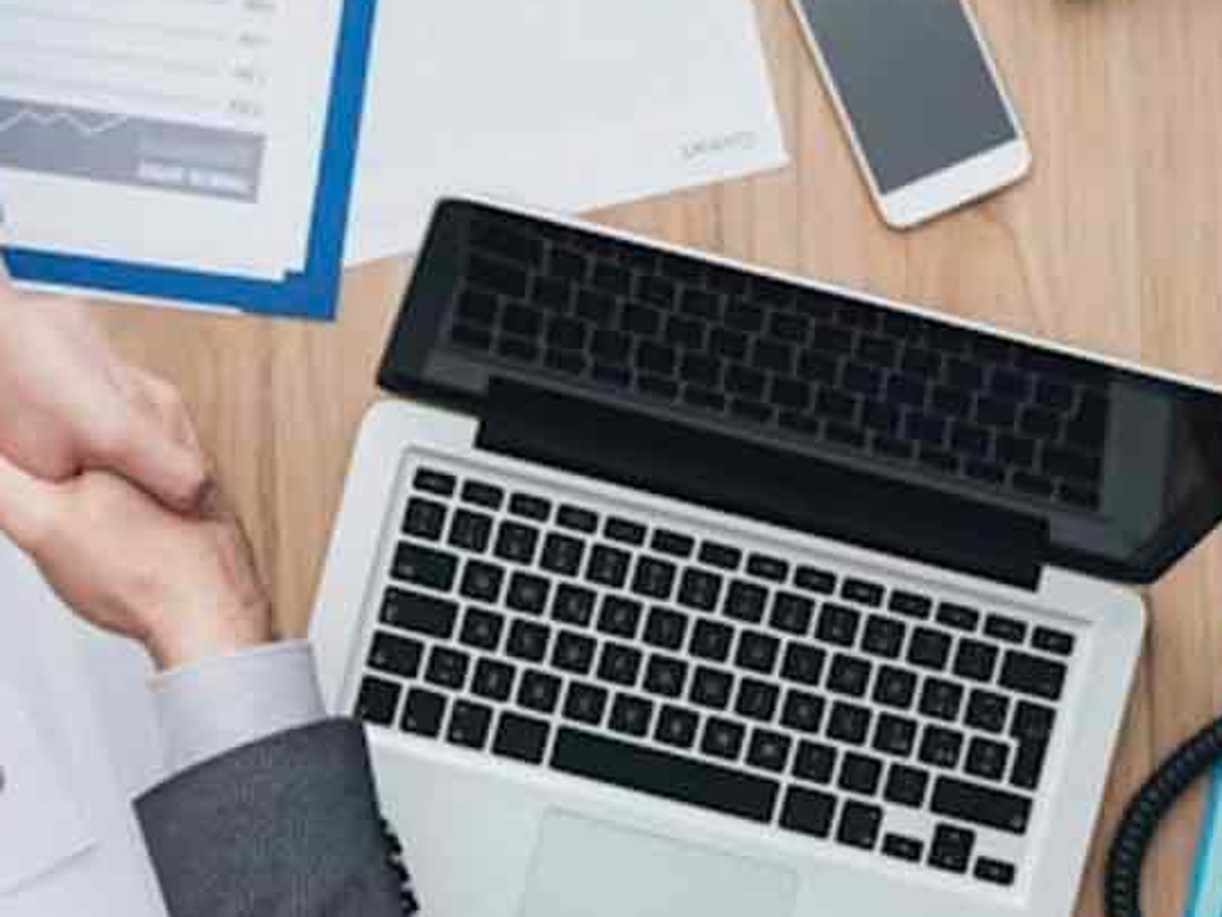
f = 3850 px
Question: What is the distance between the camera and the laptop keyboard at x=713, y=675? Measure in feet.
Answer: 4.9 ft

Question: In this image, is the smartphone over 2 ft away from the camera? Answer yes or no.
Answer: Yes

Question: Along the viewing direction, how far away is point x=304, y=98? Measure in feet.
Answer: 5.1 ft

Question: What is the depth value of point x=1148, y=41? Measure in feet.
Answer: 5.1 ft

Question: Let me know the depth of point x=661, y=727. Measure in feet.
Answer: 4.9 ft

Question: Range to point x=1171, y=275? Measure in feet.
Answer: 5.1 ft

